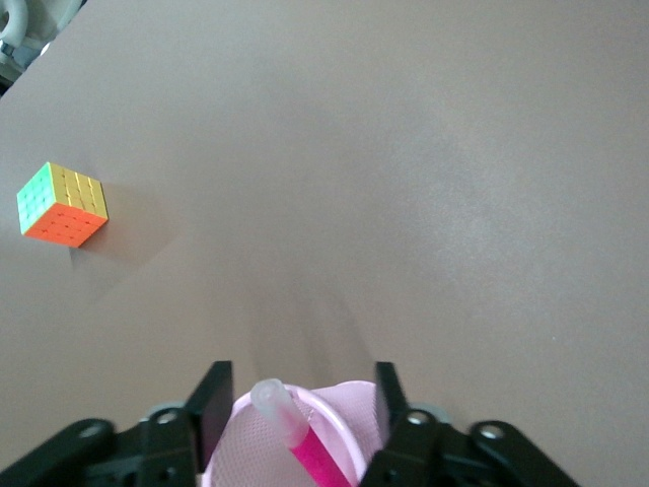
Is the coloured puzzle cube @ (63,206) located more distant from the camera compared to the pale pink cup @ (354,408)? Write 1 for yes and 0 for no.
Answer:
1
What depth does the camera see the pink marker @ (322,465) at? (in cm) Roughly is fine.
Answer:
18 centimeters.
The spot at (190,153) is how far from the camera? (in cm) Roughly is fine.
Answer:
40 centimeters.
Work out how far the spot at (544,252) is from the camera's viewpoint. (in cm) Roughly is fine.
Answer:
23 centimeters.
Is the spot at (449,250) located more distant from the camera compared to the spot at (121,84)? Write 1 for yes and 0 for no.
Answer:
0
Which is more close to camera, the spot at (481,250) or the spot at (611,337)?
Answer:
The spot at (611,337).
distance the pink marker @ (322,465) and the coloured puzzle cube @ (63,206)
(in cm) Roughly is fine.
Answer:
37 centimeters.
